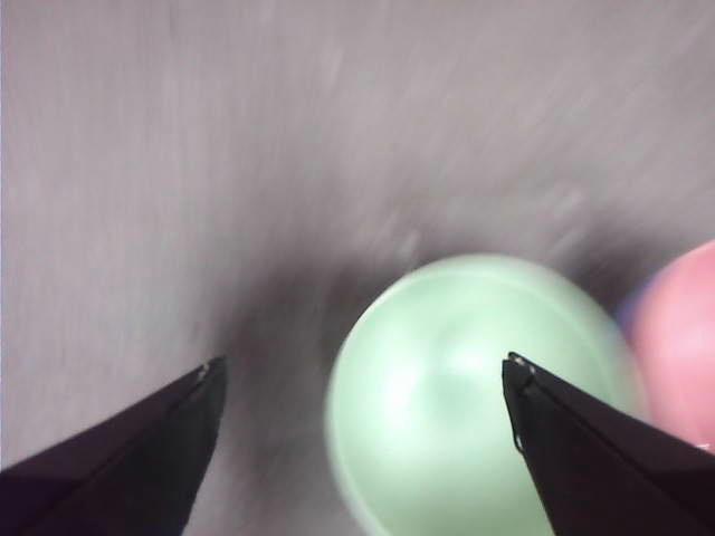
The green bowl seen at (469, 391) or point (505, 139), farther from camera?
point (505, 139)
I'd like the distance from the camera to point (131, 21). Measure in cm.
41.1 cm
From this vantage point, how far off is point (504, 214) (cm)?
37.5 cm
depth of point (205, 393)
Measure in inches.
4.4 in
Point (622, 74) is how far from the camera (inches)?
17.0 in
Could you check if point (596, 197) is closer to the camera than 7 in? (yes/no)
no
